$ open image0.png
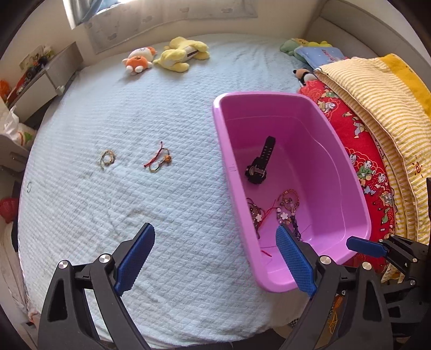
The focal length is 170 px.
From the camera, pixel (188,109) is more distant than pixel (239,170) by 8 centimeters.
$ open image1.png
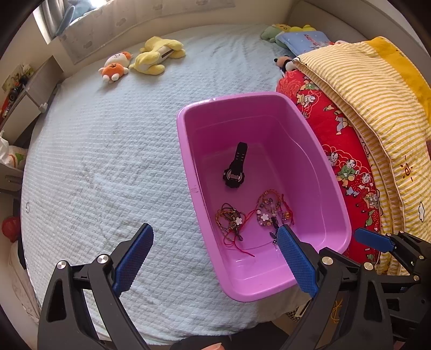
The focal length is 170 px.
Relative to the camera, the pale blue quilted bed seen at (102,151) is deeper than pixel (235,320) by 15 centimeters.
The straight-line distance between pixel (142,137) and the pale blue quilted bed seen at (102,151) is 16 centimeters.
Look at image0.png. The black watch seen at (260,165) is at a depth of 37 centimeters.
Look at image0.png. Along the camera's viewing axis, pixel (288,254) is 9 centimeters out.
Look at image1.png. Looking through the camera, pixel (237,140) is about 44 centimeters away.
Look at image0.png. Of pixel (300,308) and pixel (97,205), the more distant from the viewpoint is pixel (97,205).
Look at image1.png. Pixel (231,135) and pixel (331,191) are 27 centimeters apart.
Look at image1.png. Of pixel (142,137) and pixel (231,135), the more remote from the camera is pixel (142,137).
